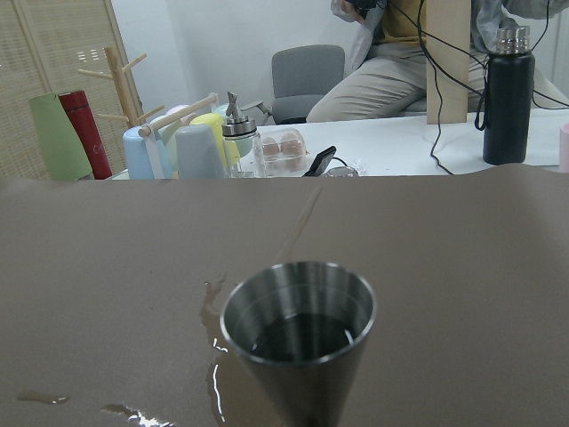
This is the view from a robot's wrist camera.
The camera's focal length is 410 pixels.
the surface at (26, 308) vs the small steel cone-shaped jigger near (308, 391) farther - The surface at (26, 308).
closer to viewer the surface at (160, 157) vs the surface at (536, 154) - The surface at (160, 157).
the surface at (446, 329) camera distance - 10 inches.
the surface at (154, 411) compared to the surface at (339, 132), nearer - The surface at (154, 411).
distance from camera to the surface at (518, 141) - 28 inches.
point-to-point distance the surface at (339, 132)–the small steel cone-shaped jigger near (308, 391) - 40 inches.
the surface at (160, 157)–the surface at (446, 329) distance - 21 inches.
